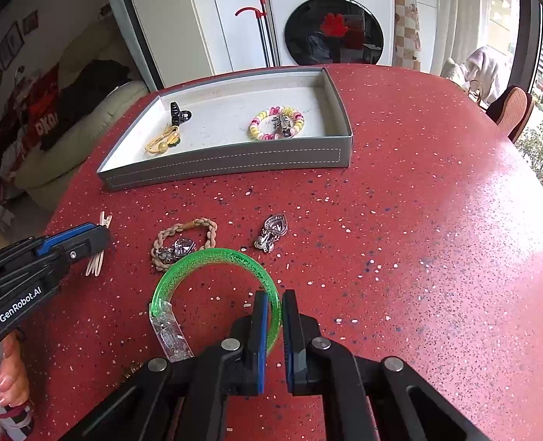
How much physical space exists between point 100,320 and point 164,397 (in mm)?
171

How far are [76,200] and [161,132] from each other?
6.89 inches

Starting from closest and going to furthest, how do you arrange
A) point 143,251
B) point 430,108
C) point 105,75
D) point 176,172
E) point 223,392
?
point 223,392
point 143,251
point 176,172
point 430,108
point 105,75

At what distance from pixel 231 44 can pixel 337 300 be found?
1355 millimetres

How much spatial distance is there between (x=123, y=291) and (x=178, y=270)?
0.287ft

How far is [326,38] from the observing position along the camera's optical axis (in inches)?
35.97

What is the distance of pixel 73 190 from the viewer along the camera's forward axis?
305 mm

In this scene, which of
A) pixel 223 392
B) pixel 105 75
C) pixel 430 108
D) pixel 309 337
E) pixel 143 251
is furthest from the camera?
pixel 105 75

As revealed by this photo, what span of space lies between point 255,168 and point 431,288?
0.614 ft

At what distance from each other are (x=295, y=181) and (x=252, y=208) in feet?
0.154

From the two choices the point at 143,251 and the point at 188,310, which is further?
the point at 143,251

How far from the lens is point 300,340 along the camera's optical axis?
0.073 m

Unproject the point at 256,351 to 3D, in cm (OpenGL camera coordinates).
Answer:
(-0.5, -4.2, -6.9)

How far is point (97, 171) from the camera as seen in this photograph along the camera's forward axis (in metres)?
0.233

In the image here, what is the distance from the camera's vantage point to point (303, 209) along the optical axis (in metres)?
0.196

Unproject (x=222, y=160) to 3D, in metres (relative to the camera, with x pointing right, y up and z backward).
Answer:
(-0.047, 0.058, -0.220)

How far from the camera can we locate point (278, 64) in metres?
1.053

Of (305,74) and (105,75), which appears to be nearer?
(305,74)

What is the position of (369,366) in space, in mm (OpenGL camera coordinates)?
(32, -47, -62)

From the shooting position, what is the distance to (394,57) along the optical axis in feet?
3.102

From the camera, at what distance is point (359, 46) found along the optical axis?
200.1cm

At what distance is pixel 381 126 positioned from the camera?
0.257 m

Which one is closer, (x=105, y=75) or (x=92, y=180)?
(x=92, y=180)
